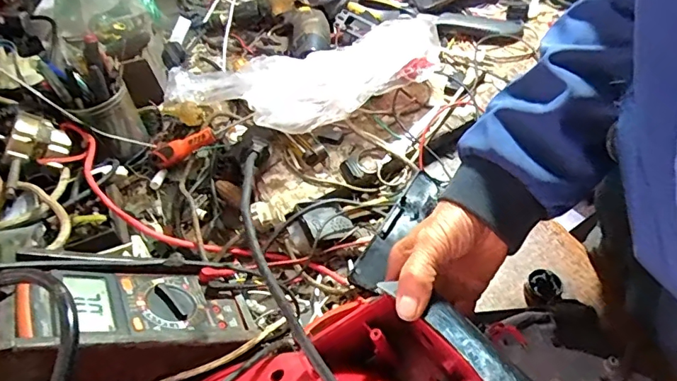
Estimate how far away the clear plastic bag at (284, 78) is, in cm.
59.5
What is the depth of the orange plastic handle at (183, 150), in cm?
63.6
